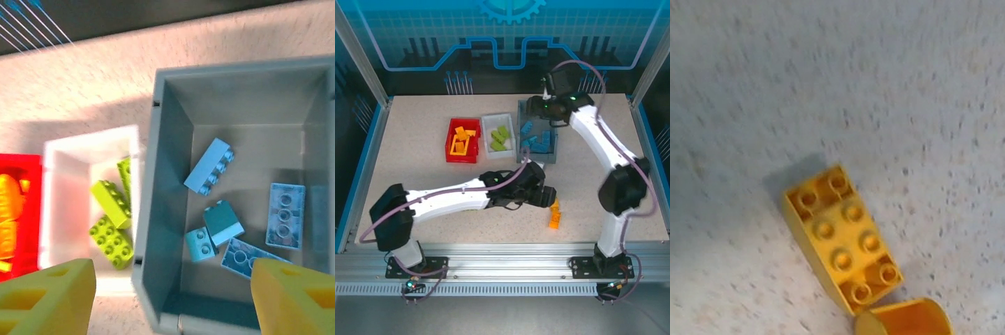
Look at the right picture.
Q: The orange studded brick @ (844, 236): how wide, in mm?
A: Approximately 35 mm
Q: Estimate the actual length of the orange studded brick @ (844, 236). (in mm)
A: Approximately 63 mm
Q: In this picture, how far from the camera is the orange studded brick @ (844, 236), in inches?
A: Approximately 8.6 in
